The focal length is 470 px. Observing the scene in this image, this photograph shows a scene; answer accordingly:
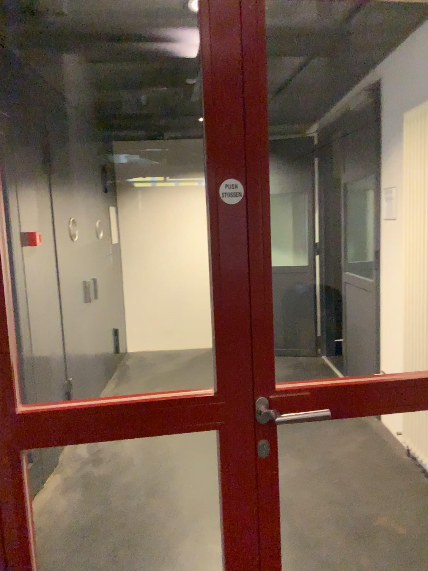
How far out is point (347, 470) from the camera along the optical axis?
287cm

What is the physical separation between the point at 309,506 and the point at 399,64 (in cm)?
260

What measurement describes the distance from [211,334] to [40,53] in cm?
235

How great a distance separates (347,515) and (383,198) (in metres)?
1.93

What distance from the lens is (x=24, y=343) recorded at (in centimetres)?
290

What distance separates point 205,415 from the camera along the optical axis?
118 cm

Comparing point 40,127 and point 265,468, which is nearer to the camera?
point 265,468

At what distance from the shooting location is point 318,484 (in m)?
2.74

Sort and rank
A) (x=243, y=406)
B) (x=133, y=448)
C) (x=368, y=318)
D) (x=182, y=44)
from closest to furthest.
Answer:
(x=243, y=406), (x=182, y=44), (x=133, y=448), (x=368, y=318)

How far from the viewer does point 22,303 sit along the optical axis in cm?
275

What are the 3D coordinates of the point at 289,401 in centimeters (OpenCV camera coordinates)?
(20, 31, 121)

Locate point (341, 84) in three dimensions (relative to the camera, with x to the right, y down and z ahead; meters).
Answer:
(0.98, -1.49, 3.63)

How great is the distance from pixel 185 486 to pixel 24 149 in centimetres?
219

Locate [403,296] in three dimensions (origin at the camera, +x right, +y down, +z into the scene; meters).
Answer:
(1.27, 0.12, 3.17)

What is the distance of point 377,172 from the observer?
3.29 m

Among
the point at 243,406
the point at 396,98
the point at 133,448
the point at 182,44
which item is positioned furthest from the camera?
the point at 133,448

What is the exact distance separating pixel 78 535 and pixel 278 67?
306 centimetres

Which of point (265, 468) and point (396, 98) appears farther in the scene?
point (396, 98)

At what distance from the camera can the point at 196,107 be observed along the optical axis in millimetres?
3514

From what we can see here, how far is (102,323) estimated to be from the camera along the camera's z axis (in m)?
4.59

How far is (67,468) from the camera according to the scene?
3.06 meters

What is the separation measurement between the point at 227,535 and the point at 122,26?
2.36m
